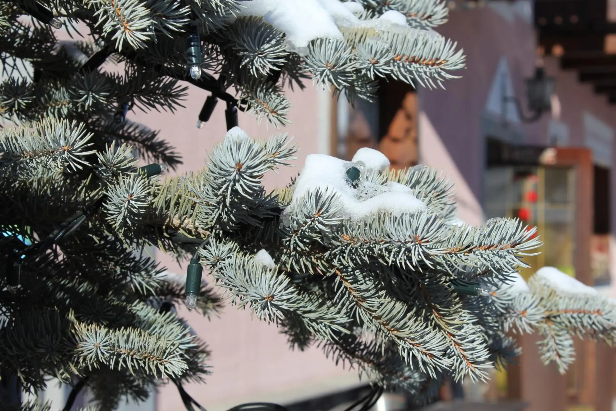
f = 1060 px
The breadth of the green bulb socket at x=194, y=276 is about 15 millimetres.
The string light at x=194, y=52 is approximately 14 millimetres in width.
From one end to the other, the green bulb socket at x=194, y=276 is roughly 38 millimetres.
The estimated depth of the green bulb socket at x=194, y=276 from the camera is 1041 millimetres.
The longest visible dimension of the string light at x=194, y=52 is 54 millimetres.
Judging by eye, the white snow patch at x=350, y=196 is 1024 millimetres from the camera.
